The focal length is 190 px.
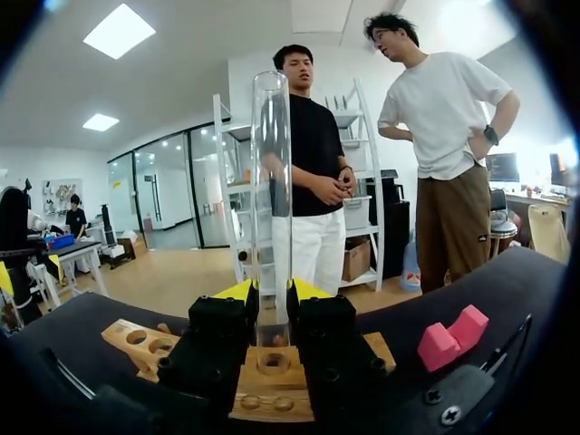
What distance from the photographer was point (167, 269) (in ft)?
7.799

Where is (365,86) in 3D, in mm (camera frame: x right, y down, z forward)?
(949, -1358, 1603)

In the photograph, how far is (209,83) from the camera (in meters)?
2.216

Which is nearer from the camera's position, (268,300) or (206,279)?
(268,300)

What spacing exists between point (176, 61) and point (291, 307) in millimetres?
2706

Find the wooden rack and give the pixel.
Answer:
(269, 396)

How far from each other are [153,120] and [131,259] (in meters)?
2.719

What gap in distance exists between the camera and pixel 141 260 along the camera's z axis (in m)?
2.747

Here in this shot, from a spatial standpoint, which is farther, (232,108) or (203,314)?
(232,108)

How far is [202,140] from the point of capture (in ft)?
10.316

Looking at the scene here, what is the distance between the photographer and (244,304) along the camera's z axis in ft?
0.249

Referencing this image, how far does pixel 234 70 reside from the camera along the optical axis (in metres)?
1.776

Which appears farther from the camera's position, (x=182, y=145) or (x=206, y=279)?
(x=182, y=145)

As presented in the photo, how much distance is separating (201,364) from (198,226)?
11.629ft

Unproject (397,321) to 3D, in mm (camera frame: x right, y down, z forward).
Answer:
(162, 150, 192)

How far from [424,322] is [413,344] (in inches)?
1.88

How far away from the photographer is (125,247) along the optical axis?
2736mm

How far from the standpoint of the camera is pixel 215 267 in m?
2.404
